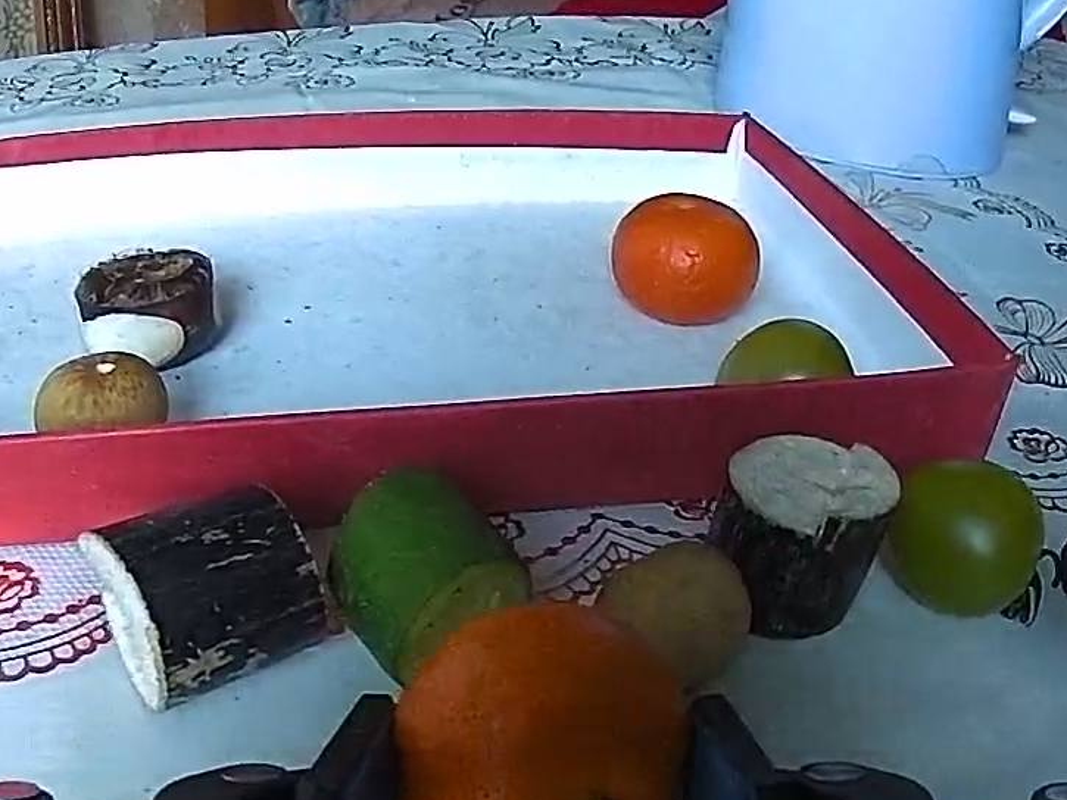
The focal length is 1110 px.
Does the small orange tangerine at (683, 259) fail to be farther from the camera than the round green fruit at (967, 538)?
no

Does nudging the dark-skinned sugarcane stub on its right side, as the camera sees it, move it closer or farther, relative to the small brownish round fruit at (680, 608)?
farther

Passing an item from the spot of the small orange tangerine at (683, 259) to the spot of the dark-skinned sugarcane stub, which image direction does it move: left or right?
left

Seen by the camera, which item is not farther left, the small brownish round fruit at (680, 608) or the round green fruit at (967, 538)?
the round green fruit

